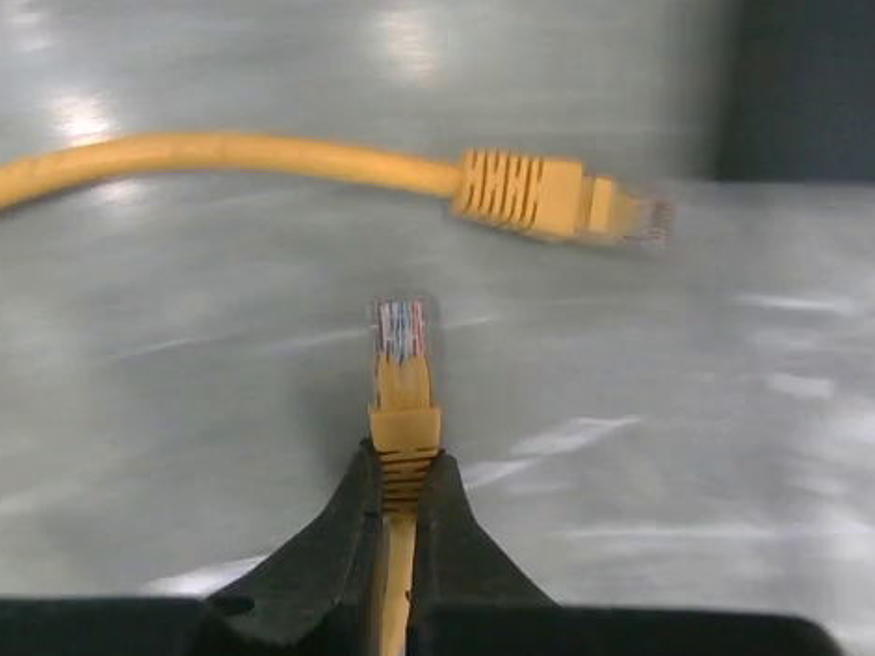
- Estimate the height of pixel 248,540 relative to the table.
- Its height is 0.0 in.
